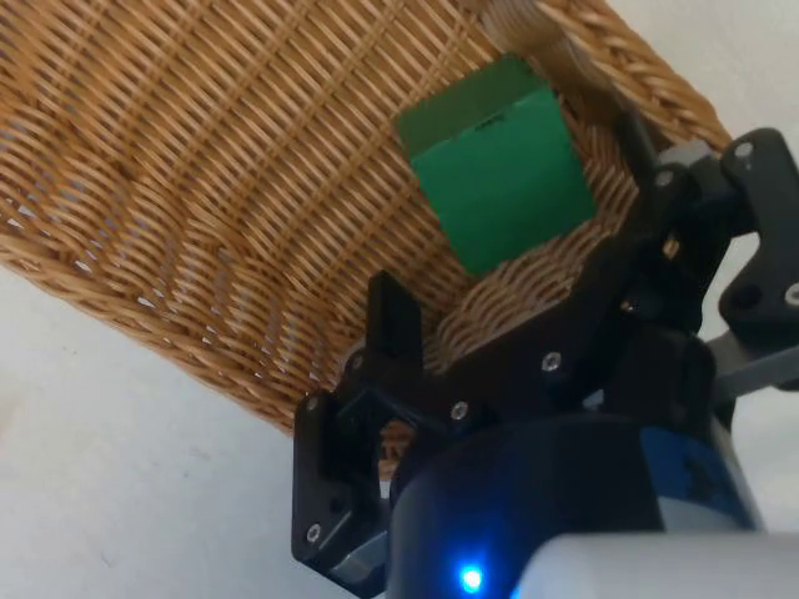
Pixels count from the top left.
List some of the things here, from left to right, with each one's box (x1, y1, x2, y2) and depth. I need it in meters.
- brown wicker basket: [0, 0, 728, 431]; 0.298 m
- green cube: [396, 56, 596, 275]; 0.240 m

